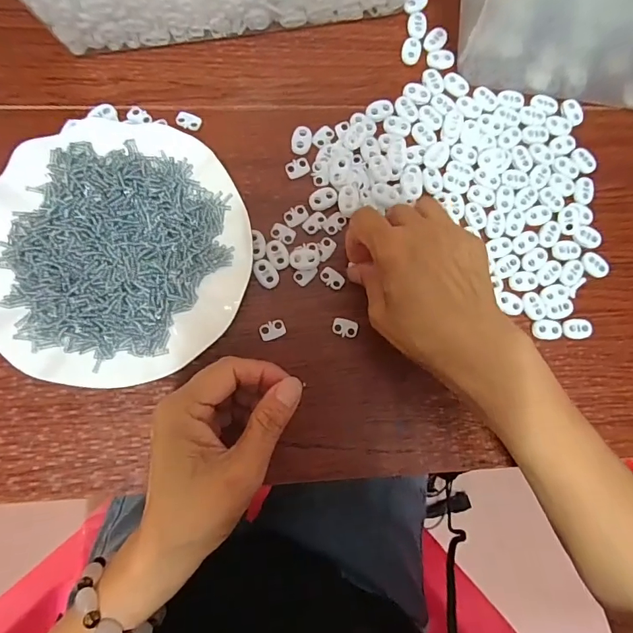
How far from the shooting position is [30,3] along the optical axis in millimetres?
291

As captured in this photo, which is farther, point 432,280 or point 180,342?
point 180,342

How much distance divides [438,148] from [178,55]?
0.733 feet

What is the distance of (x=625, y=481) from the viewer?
263mm

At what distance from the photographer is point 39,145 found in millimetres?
314

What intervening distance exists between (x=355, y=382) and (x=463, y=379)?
0.10 meters

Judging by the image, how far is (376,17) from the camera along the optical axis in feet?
1.23

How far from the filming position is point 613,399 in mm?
350

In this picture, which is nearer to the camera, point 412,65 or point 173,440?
point 173,440

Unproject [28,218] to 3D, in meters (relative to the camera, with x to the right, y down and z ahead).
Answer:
(-0.200, -0.068, 0.309)

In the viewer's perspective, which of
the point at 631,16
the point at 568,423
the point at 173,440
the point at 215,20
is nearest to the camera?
the point at 173,440

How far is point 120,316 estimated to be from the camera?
1.014ft

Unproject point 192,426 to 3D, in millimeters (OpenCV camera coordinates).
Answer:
(-67, 59, 240)

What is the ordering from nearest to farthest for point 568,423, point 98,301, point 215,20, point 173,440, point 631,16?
point 173,440 → point 568,423 → point 98,301 → point 215,20 → point 631,16

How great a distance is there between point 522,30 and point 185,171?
30.4 centimetres

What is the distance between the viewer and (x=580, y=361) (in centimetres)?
35.1

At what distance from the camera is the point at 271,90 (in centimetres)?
36.1

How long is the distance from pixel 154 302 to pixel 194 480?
0.13m

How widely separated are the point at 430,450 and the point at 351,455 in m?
0.06

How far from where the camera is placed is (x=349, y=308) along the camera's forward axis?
13.29 inches

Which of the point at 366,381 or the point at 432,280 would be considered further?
the point at 366,381

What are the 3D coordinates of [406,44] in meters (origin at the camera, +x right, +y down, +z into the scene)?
(0.074, -0.224, 0.368)

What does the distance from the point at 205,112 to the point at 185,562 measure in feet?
1.02
